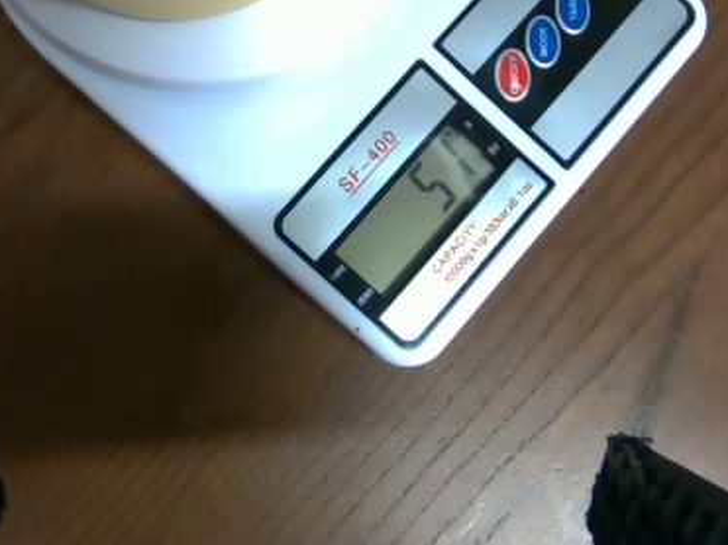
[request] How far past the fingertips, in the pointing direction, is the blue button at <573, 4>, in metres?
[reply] 0.135 m.
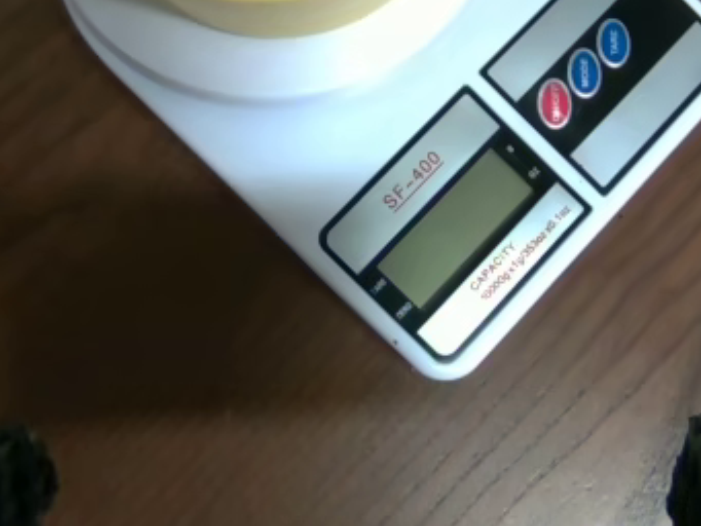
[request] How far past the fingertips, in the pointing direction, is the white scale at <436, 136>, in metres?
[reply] 0.126 m.
